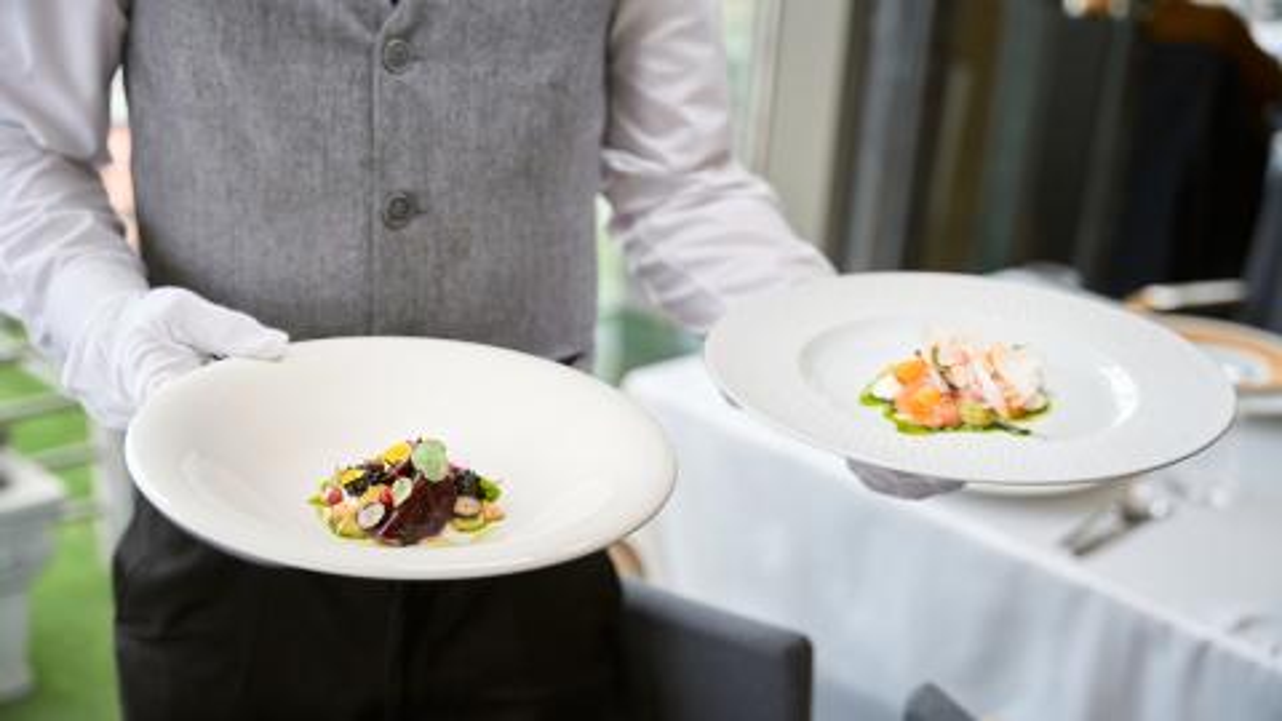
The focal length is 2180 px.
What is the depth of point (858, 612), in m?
1.62
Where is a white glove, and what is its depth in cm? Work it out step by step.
Location: (156, 348)
Edge pixels: (62, 375), (281, 332)
Size in pixels = sqrt((281 - 62)**2 + (375 - 332)**2) = 223 px
Actual size ~ 11.9 cm
Distance from the camera = focal length * actual size / size in pixels = 2180 * 11.9 / 223 = 116.3 cm
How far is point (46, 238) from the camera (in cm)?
123.5
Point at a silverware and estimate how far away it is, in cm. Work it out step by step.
Location: (1120, 519)
Edge pixels: (1064, 546), (1168, 492)
Size in pixels = sqrt((1168 - 1064)**2 + (546 - 492)**2) = 117 px
Actual size ~ 8.2 cm
Distance from the camera = focal length * actual size / size in pixels = 2180 * 8.2 / 117 = 152.8 cm
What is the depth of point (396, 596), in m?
1.29
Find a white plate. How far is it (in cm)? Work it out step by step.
Location: (372, 404)
Edge pixels: (126, 441), (671, 457)
Size in pixels = sqrt((671 - 126)**2 + (457 - 441)**2) = 545 px
Actual size ~ 28.5 cm
Distance from the camera = focal length * actual size / size in pixels = 2180 * 28.5 / 545 = 114.0 cm
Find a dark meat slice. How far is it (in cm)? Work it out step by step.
Location: (420, 514)
Edge pixels: (383, 540), (452, 487)
Size in pixels = sqrt((452 - 383)**2 + (540 - 487)**2) = 87 px
Actual size ~ 4.5 cm
Distance from the camera = focal length * actual size / size in pixels = 2180 * 4.5 / 87 = 112.8 cm
